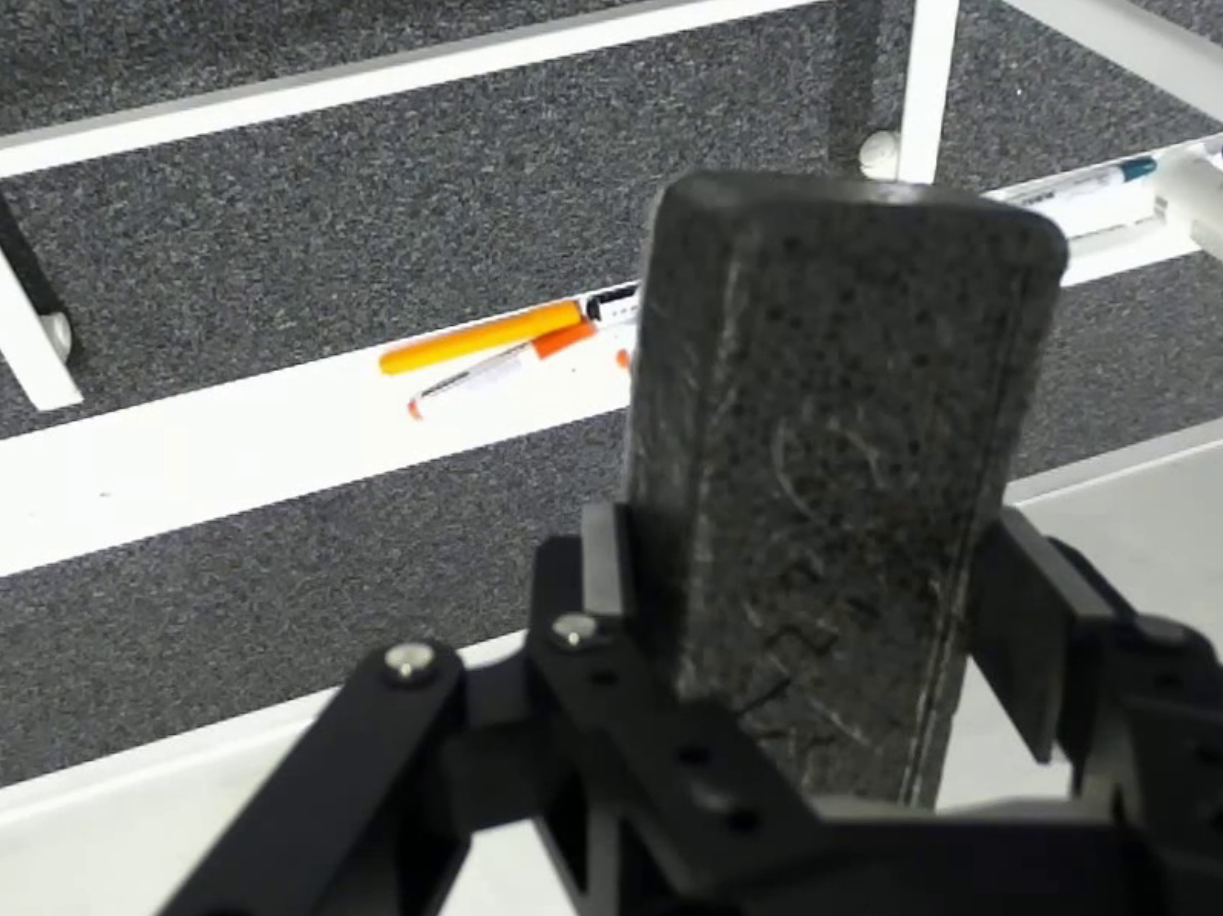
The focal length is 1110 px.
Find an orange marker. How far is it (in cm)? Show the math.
Pixel: (561, 314)
Edges: (380, 366), (581, 310)
Size in the image = sqrt((581 - 380)^2 + (366 - 310)^2) = 209 px
Physical size: about 13.5 cm
Depth = focal length * physical size / size in the image = 1110 * 13.5 / 209 = 71.7 cm
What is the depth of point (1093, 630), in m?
0.130
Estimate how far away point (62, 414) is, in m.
1.472
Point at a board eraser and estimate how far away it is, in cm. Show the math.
Pixel: (846, 307)
Edges: (628, 429), (993, 519)
Size in the image = sqrt((993 - 628)^2 + (519 - 429)^2) = 376 px
Physical size: about 5.2 cm
Depth = focal length * physical size / size in the image = 1110 * 5.2 / 376 = 15.4 cm
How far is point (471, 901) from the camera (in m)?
0.508
